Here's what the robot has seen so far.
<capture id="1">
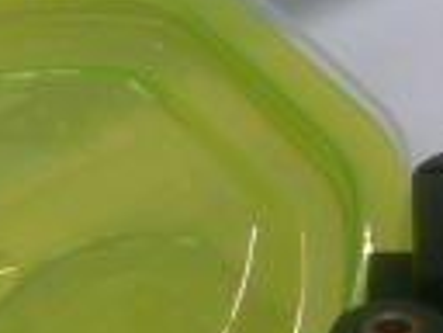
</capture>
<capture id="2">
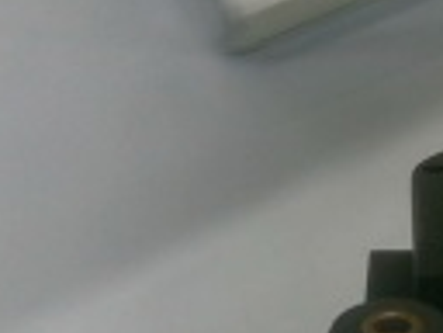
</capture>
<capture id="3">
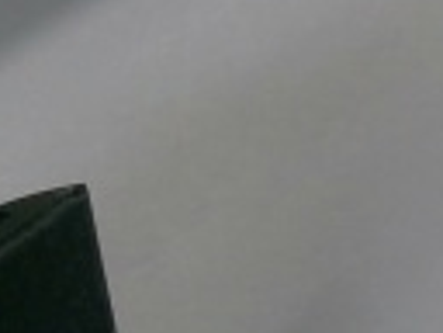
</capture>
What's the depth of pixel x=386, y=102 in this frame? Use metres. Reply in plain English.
0.147m or so.
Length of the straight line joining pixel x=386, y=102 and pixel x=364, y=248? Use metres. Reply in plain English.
approx 0.032m
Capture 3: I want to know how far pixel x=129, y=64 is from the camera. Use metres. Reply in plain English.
Around 0.166m.
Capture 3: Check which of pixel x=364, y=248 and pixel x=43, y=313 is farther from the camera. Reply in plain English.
Pixel x=364, y=248 is deeper.
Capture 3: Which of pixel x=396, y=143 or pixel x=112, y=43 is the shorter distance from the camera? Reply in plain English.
Pretty sure it's pixel x=396, y=143.
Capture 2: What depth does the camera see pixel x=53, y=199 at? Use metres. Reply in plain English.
Somewhere near 0.191m.
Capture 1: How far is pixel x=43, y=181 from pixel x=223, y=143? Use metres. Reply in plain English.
Around 0.040m, point to point.
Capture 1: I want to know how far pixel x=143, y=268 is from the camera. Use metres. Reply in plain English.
About 0.164m.
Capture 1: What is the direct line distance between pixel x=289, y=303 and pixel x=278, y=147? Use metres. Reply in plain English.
Estimated: 0.038m.
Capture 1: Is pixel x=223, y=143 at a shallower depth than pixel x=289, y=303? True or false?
False.
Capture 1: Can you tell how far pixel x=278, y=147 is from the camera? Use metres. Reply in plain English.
Maybe 0.170m.
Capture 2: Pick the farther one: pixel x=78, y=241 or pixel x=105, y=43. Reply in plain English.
Pixel x=105, y=43 is deeper.
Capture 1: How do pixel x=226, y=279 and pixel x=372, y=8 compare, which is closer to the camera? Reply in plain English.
Should be pixel x=226, y=279.
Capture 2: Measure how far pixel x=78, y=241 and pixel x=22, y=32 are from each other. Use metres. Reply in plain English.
Roughly 0.070m.
